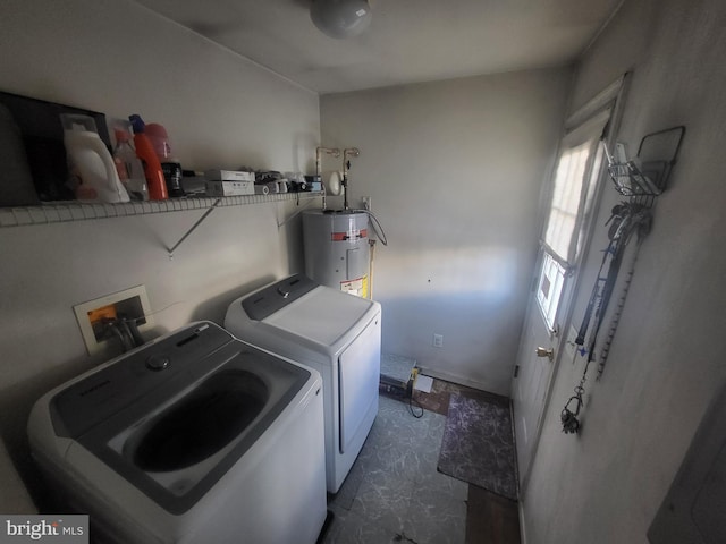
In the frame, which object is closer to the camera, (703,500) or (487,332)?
(703,500)

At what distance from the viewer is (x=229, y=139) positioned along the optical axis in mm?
1638

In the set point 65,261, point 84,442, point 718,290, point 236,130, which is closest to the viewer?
point 718,290

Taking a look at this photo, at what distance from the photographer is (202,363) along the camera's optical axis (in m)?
1.18

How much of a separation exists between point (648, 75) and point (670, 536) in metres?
1.19

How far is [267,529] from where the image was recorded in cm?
93

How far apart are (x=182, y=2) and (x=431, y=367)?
2920 mm

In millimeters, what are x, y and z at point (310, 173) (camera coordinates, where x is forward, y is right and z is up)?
(2410, -477, 886)

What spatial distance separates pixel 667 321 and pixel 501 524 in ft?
5.33

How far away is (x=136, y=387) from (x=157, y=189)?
74cm

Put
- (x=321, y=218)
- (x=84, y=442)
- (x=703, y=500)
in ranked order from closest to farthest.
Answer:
(x=703, y=500)
(x=84, y=442)
(x=321, y=218)

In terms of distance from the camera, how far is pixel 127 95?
116 centimetres

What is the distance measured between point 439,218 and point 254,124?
1.53m

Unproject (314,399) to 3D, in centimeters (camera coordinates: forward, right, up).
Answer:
(112, -20, -54)

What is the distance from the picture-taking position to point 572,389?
3.51ft

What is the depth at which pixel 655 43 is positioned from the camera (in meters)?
0.82

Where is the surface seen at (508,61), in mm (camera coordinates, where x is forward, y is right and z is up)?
(1651, 902, 1303)

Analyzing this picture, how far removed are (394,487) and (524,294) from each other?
167cm

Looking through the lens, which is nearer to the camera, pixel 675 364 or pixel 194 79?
pixel 675 364

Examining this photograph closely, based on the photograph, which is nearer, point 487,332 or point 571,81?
point 571,81

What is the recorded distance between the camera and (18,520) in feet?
2.23

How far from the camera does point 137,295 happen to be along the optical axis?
1.26 m

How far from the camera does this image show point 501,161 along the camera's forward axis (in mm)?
1943
